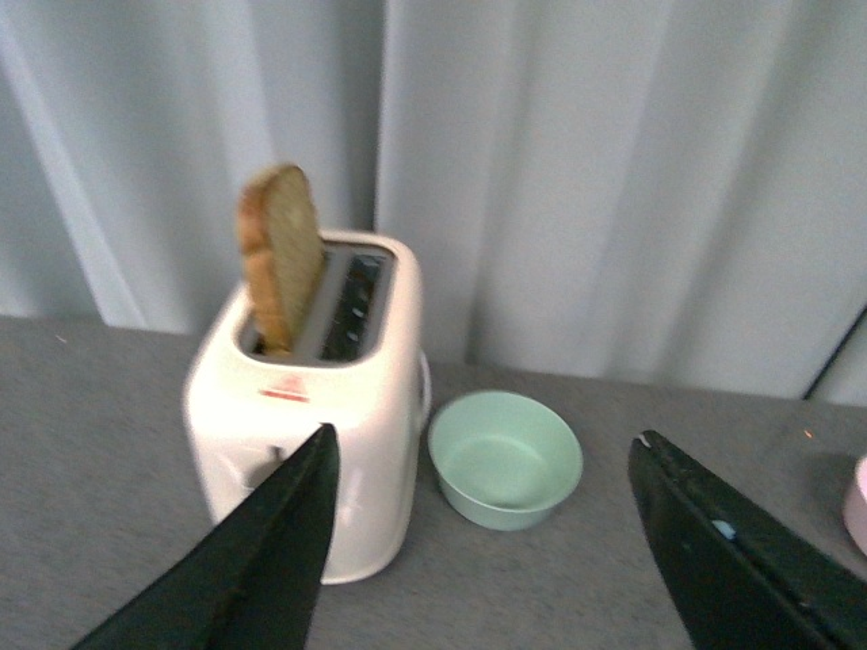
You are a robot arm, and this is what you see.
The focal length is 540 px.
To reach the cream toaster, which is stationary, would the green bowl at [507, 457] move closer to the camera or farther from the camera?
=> Closer
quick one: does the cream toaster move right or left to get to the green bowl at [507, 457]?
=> Right
